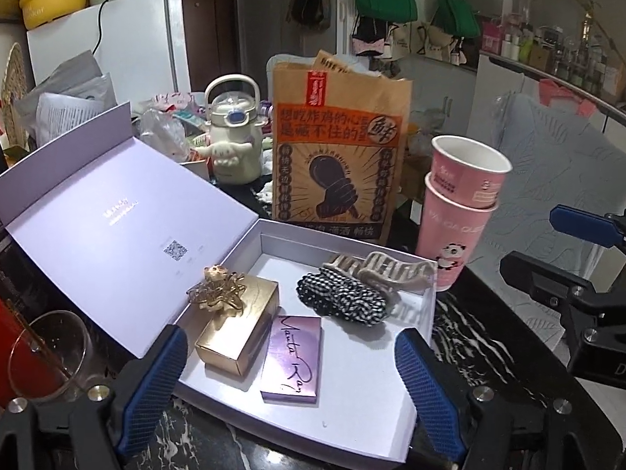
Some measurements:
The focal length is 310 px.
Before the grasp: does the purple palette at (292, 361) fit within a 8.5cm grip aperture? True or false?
True
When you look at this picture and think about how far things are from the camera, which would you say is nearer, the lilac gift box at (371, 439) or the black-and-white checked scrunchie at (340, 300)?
lilac gift box
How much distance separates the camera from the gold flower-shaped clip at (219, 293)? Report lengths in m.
0.290
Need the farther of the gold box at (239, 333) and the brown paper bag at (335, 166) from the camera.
brown paper bag
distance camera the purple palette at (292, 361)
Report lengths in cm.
27.5
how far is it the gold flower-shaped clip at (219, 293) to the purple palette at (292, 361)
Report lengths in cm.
9.5
